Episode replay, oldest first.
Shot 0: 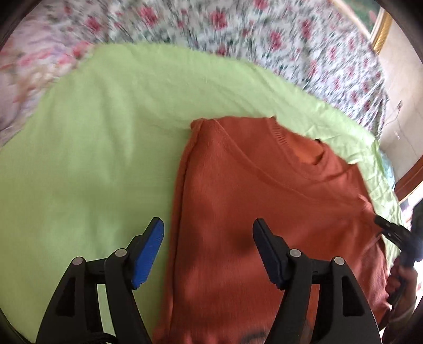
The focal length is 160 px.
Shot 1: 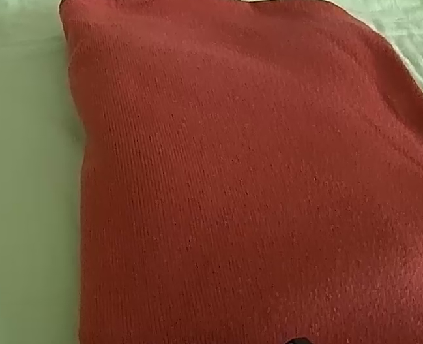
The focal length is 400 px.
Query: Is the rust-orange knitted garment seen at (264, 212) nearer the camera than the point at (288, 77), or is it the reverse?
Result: The rust-orange knitted garment seen at (264, 212), I think.
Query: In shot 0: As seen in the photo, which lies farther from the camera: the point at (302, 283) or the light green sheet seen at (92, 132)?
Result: I'd go with the light green sheet seen at (92, 132).
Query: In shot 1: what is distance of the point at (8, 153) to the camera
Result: Its depth is about 23.7 centimeters.
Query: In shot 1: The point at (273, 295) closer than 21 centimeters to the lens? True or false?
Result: true
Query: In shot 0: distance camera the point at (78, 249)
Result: The camera is 10.8 centimeters from the point at (78, 249).
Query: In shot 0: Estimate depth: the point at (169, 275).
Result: Maybe 12.7 centimeters.
